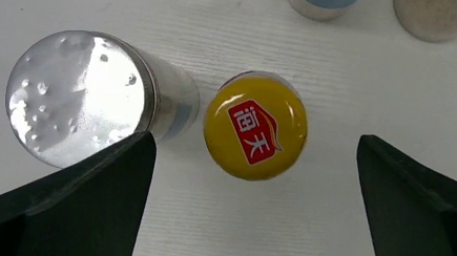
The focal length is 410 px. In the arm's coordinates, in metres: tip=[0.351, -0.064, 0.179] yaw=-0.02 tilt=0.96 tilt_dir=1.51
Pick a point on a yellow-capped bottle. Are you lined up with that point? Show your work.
Yellow-capped bottle: at (255, 126)
Spot straight below the gripper: (254, 143)
Offset right in the picture ~ -0.001 m
Offset up in the picture ~ 0.006 m
Picture right, in the arm's axes = (cos(yaw), sin(yaw)) = (cos(-0.02), sin(-0.02)) = (1.000, -0.020)
Picture up, in the arm's axes = (-sin(yaw), cos(yaw)) = (0.020, 1.000)
Move = offset right * picture right + offset up * picture up = -0.001 * (1.000, -0.020) + 0.006 * (0.020, 1.000) = (-0.001, 0.006) m
Goal = tip + move = (0.351, -0.064) + (-0.001, 0.006) = (0.350, -0.058) m
Length of the move = sqrt((-0.001)**2 + 0.006**2) = 0.006 m
Lined up (within 0.02 m)? 0.006 < 0.02, so yes
